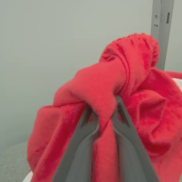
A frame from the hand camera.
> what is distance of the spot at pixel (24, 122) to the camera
That's 68.6 cm.
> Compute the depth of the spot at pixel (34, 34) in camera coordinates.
It's 51.2 cm away.
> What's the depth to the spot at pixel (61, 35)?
Its depth is about 52.8 cm.
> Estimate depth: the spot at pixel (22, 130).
Somewhere near 70.6 cm.
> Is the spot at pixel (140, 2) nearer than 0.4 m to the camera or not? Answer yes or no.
No
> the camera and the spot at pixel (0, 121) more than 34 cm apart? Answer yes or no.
Yes
